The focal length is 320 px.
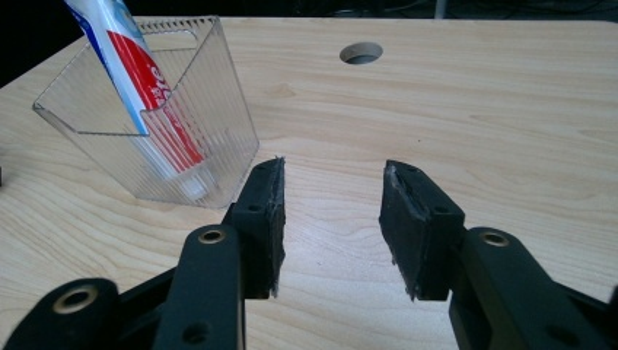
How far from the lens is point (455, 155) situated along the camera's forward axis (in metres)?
0.248

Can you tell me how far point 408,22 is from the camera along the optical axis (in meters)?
0.395

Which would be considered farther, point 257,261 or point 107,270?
point 107,270

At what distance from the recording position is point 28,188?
32.4 centimetres

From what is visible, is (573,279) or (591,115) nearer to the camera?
(573,279)

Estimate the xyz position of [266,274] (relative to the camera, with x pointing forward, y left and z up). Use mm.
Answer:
(78, 10, -25)

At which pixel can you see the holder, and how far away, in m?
(181, 124), 0.189 m

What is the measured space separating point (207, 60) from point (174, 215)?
131 mm

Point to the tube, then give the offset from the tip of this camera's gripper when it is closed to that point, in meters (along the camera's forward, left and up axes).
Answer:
[139,88], offset (0.110, 0.128, 0.068)

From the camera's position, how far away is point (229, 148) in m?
0.243

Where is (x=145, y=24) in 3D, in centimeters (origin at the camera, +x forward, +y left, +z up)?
(23.7, 12.3, 11.4)

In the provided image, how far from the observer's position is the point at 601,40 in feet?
0.998

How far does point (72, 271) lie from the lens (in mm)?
246

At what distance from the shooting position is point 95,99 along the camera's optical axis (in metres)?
0.244

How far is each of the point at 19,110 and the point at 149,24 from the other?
350 millimetres

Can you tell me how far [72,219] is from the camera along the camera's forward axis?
0.283m

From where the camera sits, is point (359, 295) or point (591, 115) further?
point (591, 115)

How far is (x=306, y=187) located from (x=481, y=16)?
177.7cm

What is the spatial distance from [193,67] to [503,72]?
28.1 centimetres
